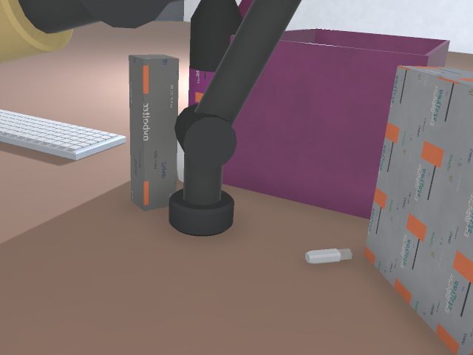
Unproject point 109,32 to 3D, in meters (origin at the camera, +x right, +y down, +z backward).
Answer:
(-0.821, -0.930, -3.097)

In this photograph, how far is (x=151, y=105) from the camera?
1.921 feet

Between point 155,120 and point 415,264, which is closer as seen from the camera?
point 415,264

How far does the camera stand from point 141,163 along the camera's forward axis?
61.1 cm

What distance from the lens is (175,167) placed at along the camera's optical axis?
25.05 inches

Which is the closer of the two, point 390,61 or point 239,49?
point 239,49

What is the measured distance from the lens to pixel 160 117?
59.8 cm

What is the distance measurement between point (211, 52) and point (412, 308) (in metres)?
0.486

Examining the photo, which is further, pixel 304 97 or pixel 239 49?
pixel 304 97

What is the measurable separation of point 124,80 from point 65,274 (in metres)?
1.135

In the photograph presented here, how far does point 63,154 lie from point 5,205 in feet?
0.648

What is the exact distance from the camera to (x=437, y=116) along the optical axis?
0.422 meters

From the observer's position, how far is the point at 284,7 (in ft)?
1.694

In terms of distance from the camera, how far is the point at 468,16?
3309 millimetres

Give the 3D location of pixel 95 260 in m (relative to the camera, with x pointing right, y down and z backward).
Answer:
(-0.149, 0.088, -0.510)

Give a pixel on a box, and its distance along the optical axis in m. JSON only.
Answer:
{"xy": [153, 129], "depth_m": 0.597}

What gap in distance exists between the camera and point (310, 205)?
68.4 centimetres

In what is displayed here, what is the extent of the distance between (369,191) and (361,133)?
8.0 cm
